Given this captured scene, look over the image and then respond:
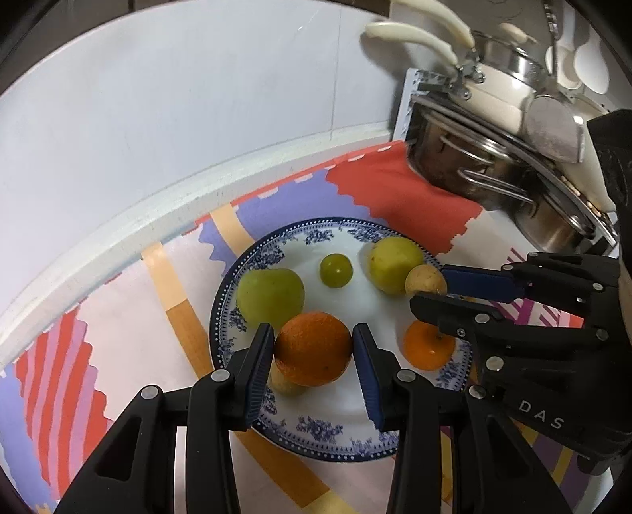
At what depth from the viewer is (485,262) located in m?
0.25

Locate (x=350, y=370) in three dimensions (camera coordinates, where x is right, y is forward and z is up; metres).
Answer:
(0.026, 0.167, -0.084)

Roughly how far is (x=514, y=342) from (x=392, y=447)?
11.0 centimetres

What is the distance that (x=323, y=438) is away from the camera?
0.13m

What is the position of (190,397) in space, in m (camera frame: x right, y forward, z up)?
(-0.039, 0.059, -0.043)

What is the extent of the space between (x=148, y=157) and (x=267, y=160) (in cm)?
13.8

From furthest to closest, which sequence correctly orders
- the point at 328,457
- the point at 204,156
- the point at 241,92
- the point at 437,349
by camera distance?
1. the point at 204,156
2. the point at 241,92
3. the point at 437,349
4. the point at 328,457

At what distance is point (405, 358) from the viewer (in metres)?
0.17

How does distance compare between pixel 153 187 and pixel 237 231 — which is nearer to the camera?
pixel 153 187

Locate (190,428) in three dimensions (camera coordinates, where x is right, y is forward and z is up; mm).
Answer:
(-34, 47, -46)

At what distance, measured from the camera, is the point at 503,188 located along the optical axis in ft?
0.81

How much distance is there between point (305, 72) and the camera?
221 mm

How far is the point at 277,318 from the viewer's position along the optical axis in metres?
0.16

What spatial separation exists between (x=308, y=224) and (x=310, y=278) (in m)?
0.06

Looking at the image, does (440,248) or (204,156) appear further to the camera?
(440,248)

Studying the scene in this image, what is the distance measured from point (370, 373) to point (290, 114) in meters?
0.28

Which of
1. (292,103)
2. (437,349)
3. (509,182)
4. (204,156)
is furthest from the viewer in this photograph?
(509,182)

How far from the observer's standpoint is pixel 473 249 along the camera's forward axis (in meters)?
0.26

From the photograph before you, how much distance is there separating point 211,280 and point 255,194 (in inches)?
4.47

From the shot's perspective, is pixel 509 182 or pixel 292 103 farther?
pixel 509 182

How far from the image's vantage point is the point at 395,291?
0.19m

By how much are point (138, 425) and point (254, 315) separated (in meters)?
0.11

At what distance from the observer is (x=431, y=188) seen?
32.4 centimetres
